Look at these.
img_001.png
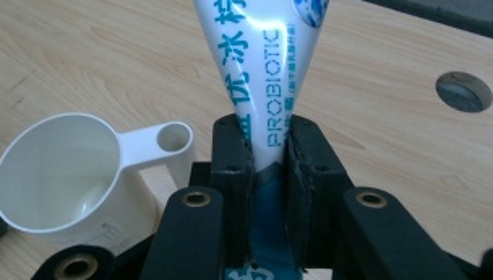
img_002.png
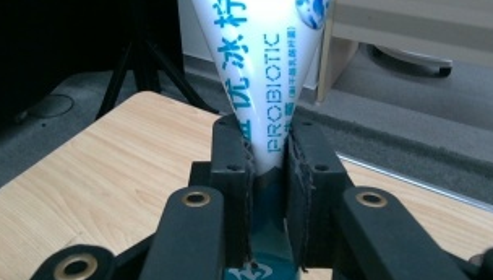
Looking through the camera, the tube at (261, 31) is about 7.8 cm away.
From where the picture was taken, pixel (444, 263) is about 5.6 cm away.
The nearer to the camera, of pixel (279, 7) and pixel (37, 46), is pixel (279, 7).
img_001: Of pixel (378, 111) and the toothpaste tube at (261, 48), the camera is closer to the toothpaste tube at (261, 48).
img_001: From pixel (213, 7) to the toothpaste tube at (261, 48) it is 1.4 cm.
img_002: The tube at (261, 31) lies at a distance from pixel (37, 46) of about 161.4 cm.
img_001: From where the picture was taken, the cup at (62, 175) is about 24.4 cm away.
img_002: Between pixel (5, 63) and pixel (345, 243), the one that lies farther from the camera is pixel (5, 63).
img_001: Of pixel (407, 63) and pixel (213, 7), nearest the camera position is pixel (213, 7).
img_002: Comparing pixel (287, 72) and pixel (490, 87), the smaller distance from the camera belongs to pixel (287, 72).
